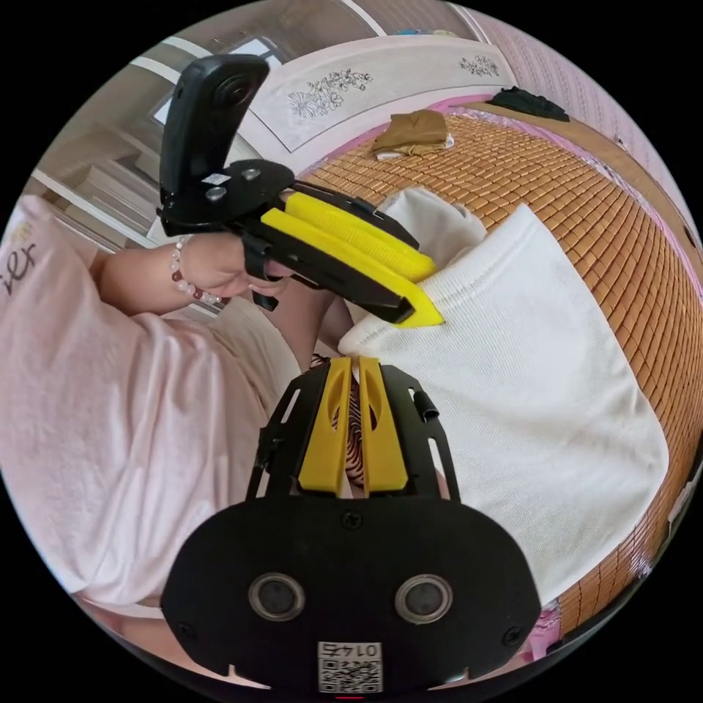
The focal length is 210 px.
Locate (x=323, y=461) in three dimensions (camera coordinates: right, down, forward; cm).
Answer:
(-1.0, 3.5, 6.5)

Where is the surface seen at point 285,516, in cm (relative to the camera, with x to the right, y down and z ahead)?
(-1.7, 4.2, 4.4)

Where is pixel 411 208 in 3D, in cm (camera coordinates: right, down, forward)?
(9.2, -23.3, 26.0)

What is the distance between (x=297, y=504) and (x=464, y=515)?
0.152 ft

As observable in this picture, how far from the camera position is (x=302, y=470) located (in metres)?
0.062

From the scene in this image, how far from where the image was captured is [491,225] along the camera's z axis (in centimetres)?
26.1

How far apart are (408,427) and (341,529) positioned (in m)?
0.045

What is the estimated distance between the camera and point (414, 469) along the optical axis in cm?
6.2

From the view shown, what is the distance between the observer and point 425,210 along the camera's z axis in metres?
0.242

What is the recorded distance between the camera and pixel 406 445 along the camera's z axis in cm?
7.0

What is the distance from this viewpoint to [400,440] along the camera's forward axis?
0.236 feet

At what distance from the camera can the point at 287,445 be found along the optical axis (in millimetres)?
69

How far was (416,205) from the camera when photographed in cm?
25.0

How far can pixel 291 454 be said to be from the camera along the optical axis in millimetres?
66
